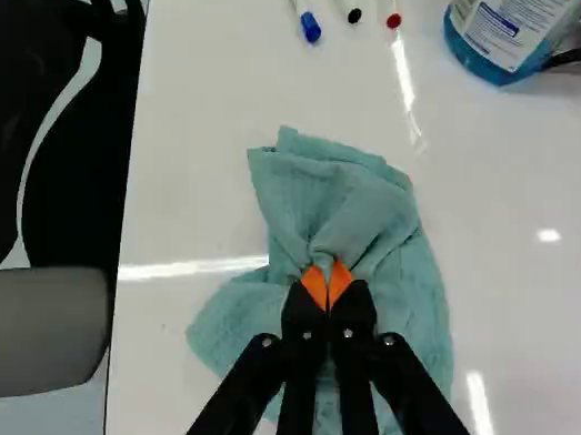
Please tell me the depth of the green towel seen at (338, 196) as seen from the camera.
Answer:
16.6 cm.
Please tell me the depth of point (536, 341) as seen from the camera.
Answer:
17.6 cm.
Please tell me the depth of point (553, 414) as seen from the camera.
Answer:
15.9 cm.
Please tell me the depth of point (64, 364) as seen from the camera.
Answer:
21.3 cm.
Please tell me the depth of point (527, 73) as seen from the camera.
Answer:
23.2 cm.
